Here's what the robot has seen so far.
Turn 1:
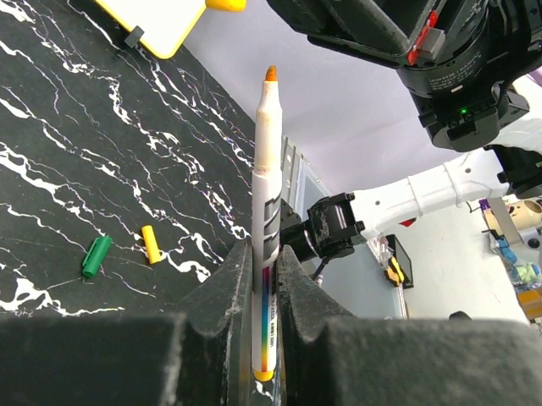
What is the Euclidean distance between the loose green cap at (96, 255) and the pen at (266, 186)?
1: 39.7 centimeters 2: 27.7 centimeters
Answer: 2
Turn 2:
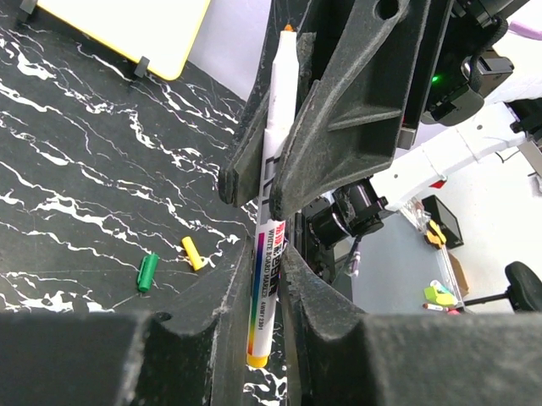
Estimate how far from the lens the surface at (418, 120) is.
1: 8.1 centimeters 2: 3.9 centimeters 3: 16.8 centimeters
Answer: 3
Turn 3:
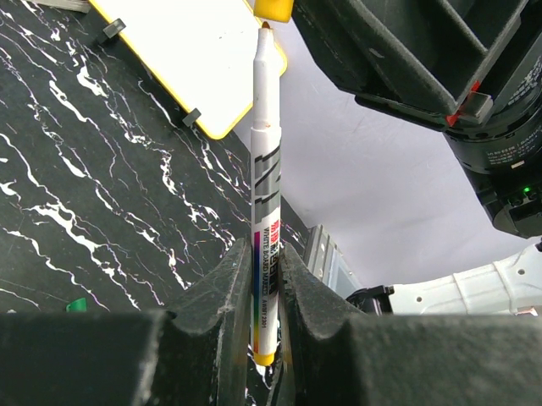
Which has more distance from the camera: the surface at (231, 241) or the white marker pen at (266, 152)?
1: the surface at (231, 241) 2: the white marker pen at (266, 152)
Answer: 1
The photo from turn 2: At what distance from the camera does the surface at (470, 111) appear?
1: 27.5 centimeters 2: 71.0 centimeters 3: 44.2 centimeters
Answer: 1
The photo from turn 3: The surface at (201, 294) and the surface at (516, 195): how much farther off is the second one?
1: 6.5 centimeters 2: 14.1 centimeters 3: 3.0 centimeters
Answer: 2
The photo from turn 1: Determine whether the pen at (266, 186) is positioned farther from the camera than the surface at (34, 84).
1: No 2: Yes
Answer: 1
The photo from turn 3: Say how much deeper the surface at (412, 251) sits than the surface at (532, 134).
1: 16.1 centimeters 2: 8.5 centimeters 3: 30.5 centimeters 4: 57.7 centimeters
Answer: 4
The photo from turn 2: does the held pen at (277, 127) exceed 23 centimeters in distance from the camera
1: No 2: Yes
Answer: 1
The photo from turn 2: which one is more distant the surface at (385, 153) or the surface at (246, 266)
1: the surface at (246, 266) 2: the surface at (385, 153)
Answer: 2
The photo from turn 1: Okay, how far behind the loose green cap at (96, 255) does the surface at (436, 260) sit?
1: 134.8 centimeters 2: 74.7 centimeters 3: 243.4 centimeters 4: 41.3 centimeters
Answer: 3
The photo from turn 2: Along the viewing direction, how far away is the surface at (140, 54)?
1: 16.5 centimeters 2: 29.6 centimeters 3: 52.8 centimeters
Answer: 3
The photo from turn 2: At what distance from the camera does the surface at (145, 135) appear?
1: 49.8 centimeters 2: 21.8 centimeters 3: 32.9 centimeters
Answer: 1
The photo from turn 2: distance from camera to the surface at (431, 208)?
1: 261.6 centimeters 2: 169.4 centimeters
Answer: 1
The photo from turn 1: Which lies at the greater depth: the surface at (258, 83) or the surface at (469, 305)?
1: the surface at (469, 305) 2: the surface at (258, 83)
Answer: 1
